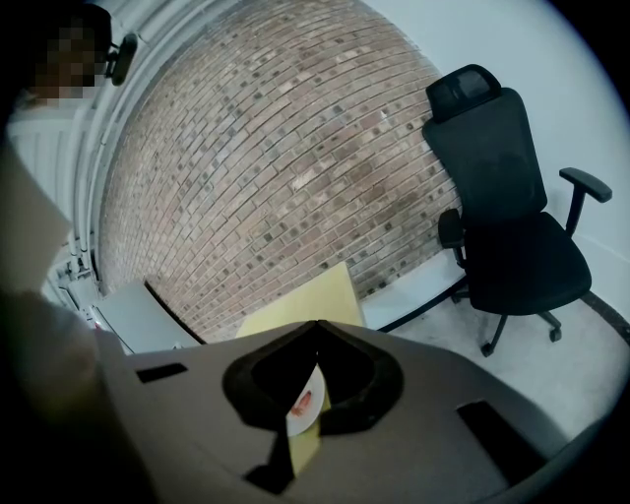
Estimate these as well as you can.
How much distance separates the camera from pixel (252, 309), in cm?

93

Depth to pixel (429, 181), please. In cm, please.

60

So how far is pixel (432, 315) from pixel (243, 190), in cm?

132

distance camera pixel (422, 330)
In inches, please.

29

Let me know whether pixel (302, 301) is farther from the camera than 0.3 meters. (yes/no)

yes

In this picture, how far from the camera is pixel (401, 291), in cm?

79

